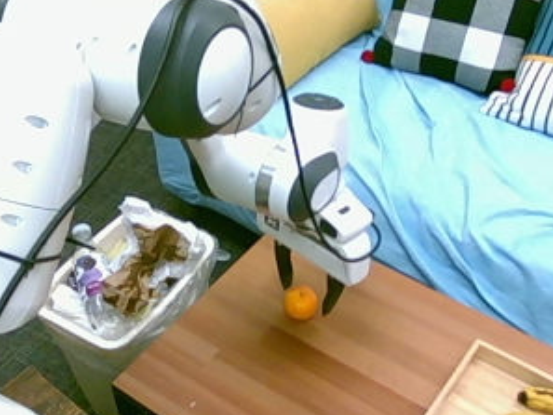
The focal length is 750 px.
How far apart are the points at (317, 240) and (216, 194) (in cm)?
19.4
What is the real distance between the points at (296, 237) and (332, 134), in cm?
20.7
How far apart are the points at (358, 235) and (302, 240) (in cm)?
9.8
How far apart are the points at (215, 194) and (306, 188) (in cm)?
12.6
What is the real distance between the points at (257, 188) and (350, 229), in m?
0.162
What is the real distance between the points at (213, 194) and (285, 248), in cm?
22.9
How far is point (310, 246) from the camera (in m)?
1.098
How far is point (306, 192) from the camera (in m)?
0.906
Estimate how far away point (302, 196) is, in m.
0.906
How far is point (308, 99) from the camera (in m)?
0.962
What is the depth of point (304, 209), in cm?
91.6
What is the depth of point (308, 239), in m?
1.093
